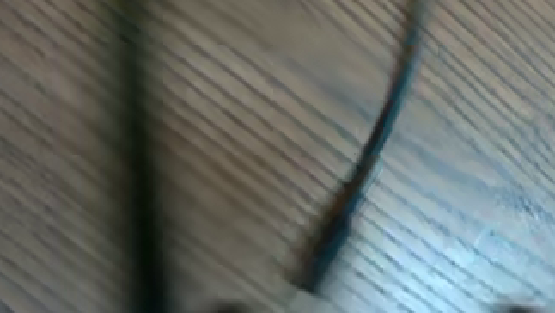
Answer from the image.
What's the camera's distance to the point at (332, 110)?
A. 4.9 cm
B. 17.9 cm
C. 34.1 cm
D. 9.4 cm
B.
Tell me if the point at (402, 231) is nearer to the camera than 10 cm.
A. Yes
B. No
B.
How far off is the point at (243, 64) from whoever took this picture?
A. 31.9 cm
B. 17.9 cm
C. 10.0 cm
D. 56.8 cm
B.
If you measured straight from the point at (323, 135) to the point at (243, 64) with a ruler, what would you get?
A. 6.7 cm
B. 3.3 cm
B.
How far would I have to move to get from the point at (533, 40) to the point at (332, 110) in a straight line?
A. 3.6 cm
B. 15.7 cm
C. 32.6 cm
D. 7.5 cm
D.
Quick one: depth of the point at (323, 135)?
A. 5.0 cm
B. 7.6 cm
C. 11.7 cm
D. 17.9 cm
D.
